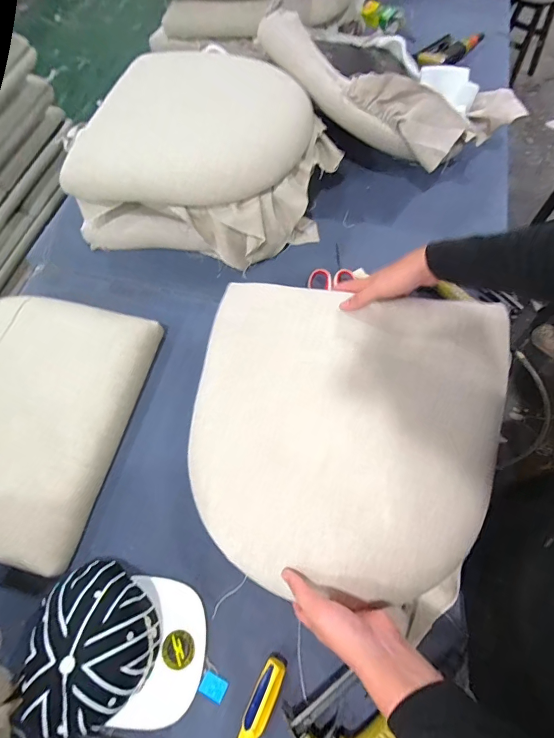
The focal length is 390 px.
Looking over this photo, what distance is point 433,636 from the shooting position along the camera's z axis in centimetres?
57.7

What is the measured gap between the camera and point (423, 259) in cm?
50.6

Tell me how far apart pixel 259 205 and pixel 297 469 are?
514 mm

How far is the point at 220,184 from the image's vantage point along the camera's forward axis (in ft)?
2.35

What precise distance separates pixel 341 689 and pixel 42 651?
39.6cm

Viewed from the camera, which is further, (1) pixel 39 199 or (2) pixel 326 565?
(1) pixel 39 199

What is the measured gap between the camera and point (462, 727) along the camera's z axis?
0.36 meters

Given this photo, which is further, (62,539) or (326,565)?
(62,539)

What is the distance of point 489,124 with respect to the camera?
2.840 ft

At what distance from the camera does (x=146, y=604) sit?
0.59m

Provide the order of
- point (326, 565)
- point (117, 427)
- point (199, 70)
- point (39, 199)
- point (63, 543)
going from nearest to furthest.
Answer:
point (326, 565) → point (63, 543) → point (117, 427) → point (199, 70) → point (39, 199)

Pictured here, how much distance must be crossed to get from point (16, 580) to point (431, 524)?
65.0 centimetres

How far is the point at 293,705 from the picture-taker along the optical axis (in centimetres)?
54.1

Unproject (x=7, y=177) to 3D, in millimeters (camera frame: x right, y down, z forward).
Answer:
(-898, -637, 1259)

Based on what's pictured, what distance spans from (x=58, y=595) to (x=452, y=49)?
62.89 inches

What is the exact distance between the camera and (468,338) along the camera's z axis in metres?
0.54

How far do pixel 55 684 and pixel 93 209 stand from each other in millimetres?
791

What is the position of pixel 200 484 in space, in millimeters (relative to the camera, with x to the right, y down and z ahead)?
(-114, 172, 582)

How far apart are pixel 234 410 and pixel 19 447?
0.36 meters

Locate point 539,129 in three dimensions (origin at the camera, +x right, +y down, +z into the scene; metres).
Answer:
(1.400, -1.284, 2.033)

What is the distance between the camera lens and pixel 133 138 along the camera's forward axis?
0.70 metres

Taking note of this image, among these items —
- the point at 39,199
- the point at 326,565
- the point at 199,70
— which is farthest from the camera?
the point at 39,199

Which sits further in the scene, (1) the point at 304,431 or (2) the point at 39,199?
(2) the point at 39,199
